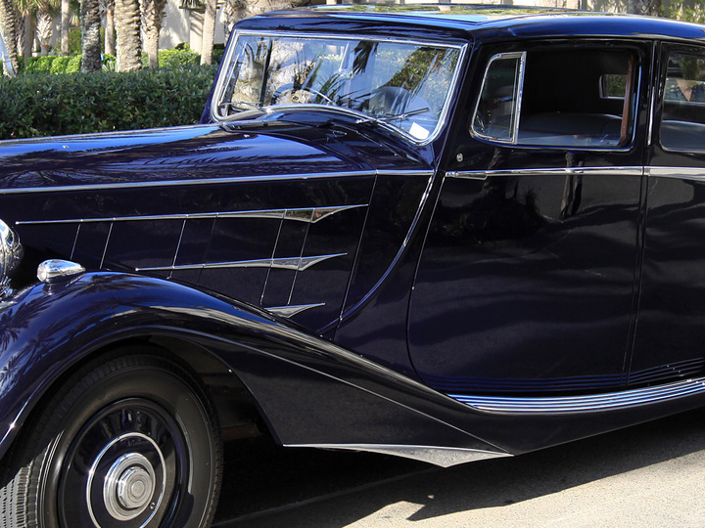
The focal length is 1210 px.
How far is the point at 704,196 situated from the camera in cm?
502

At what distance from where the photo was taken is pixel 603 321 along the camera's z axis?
187 inches

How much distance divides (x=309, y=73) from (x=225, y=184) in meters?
1.04

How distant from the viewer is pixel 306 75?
15.8 ft

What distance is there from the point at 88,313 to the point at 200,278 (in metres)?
0.69

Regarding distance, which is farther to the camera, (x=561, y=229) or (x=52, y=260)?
(x=561, y=229)

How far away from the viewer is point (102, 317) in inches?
129

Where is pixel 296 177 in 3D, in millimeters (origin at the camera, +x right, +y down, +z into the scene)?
(-189, -290, 4041)

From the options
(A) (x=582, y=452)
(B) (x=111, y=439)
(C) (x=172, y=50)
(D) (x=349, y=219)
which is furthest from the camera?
(C) (x=172, y=50)

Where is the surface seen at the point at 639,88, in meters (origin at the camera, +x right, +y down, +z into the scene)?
(1.13, -0.70, 4.84)

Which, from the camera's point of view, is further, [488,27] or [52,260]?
[488,27]

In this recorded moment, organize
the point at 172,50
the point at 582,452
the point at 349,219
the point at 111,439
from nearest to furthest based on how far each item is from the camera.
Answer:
the point at 111,439 → the point at 349,219 → the point at 582,452 → the point at 172,50

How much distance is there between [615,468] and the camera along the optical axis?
5041 millimetres

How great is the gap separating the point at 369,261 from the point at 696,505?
1589 millimetres

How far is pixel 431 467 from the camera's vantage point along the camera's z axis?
504 cm

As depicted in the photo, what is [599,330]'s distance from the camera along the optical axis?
4738 millimetres

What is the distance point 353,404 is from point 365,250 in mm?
571

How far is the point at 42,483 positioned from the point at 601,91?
105 inches

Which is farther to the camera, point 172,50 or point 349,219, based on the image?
point 172,50

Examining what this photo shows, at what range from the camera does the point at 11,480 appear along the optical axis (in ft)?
10.8

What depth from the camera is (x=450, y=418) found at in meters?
4.08

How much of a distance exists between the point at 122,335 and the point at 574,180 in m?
1.98

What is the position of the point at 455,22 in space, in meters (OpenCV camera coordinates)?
(0.38, -0.89, 4.47)
